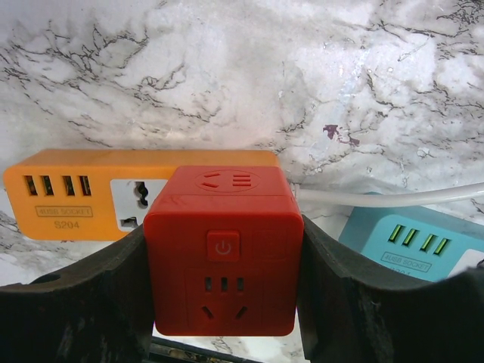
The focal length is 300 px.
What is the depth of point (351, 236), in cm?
19.8
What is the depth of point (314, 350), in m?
0.107
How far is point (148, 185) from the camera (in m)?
0.165
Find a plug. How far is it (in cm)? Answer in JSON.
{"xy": [224, 226], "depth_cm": 10.7}
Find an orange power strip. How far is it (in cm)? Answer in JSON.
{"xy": [69, 194], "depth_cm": 17.0}
